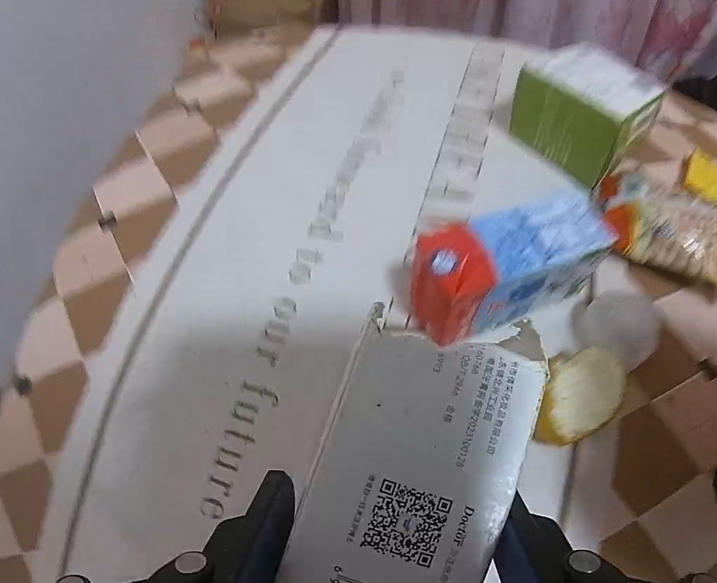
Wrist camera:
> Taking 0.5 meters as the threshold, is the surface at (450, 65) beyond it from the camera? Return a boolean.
false
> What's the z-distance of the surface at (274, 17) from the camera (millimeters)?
864 millimeters
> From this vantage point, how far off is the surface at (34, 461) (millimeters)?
174 millimeters
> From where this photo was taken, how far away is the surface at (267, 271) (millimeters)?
221 millimeters
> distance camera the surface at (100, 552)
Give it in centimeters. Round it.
15 centimeters
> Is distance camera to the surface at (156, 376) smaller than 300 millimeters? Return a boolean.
true
